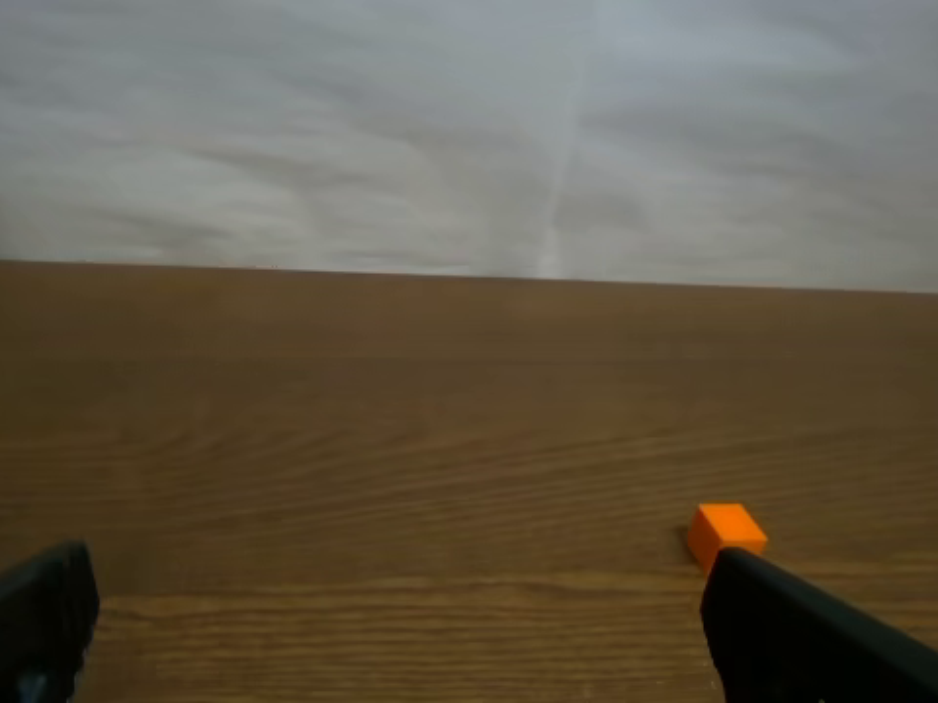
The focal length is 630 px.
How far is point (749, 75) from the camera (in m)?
0.58
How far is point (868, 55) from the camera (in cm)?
58.8
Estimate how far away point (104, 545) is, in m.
0.32
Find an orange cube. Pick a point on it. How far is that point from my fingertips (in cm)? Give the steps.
Where the fingertips would meet: at (395, 586), depth: about 9.7 cm
Orange cube: at (725, 528), depth: about 32.9 cm
Forward = object depth - fingertip depth = 32.9 - 9.7 = 23.2 cm
Right of the fingertips: about 17.3 cm
Down from the fingertips: about 5.6 cm
Distance = sqrt(forward^2 + right^2 + down^2) = sqrt(23.2^2 + 17.3^2 + 5.6^2) = 29.5 cm
